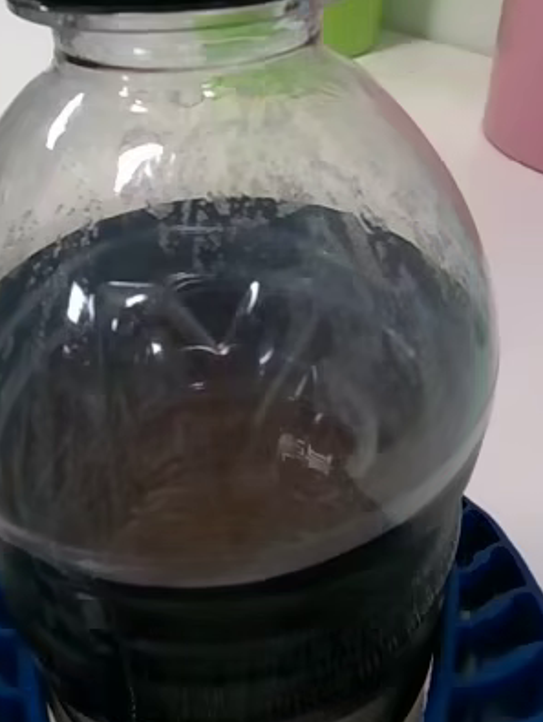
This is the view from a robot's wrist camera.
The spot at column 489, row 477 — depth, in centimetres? around 23.0 centimetres
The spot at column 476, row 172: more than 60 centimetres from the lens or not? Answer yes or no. no
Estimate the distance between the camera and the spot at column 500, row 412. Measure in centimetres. around 25.2 centimetres
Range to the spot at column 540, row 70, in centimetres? around 36.8 centimetres
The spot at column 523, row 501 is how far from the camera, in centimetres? around 22.4 centimetres
